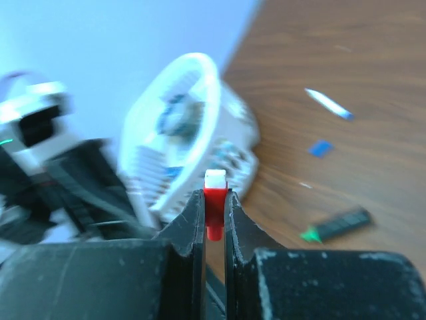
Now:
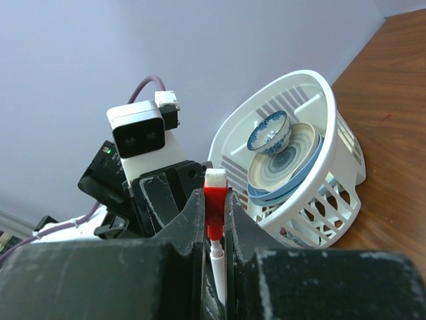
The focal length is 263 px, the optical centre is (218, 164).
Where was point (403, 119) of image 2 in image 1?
[277, 85]
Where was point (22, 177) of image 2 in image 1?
out of view
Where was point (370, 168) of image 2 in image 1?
[261, 129]
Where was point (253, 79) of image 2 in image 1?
[151, 67]
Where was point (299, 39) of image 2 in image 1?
[186, 25]
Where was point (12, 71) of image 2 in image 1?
out of view
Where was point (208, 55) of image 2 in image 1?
[100, 49]
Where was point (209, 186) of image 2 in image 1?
moved
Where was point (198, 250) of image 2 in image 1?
on the gripper
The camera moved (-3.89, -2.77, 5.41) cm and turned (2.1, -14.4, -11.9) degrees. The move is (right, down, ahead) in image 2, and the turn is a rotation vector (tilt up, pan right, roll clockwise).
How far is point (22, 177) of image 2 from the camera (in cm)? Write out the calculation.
In image 1: out of view, so can't triangulate
Depth by eye ≈ 65.0 cm
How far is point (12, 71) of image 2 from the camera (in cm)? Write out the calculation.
In image 1: out of view, so can't triangulate
Depth by eye ≈ 56.9 cm
